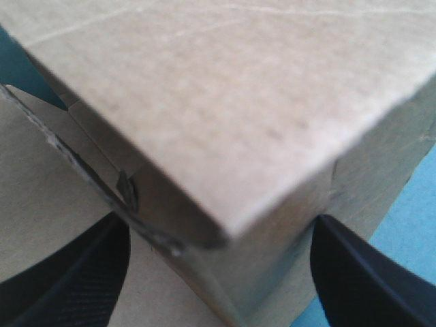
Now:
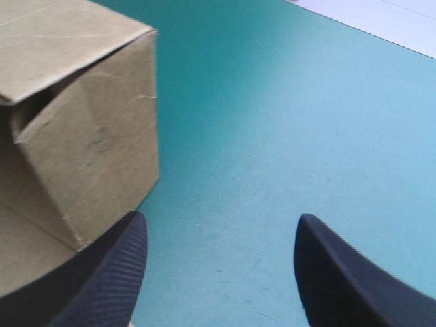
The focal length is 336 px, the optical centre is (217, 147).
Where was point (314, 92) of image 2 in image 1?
out of view
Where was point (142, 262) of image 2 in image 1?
on the gripper
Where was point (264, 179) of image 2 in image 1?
out of view
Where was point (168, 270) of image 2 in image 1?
out of view
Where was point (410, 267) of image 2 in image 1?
out of view
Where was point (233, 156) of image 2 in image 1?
out of view
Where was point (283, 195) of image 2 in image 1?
out of view
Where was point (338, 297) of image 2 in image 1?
on the gripper
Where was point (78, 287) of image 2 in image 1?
on the gripper
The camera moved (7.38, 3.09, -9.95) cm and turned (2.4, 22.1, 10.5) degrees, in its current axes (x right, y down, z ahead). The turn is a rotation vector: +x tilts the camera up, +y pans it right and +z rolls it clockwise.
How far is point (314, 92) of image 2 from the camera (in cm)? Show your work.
Match in image 1: out of view, so can't triangulate
Depth ≈ 44.2 cm
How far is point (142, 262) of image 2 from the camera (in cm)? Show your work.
Match in image 1: it moves with the camera, so can't triangulate
Depth ≈ 11.5 cm
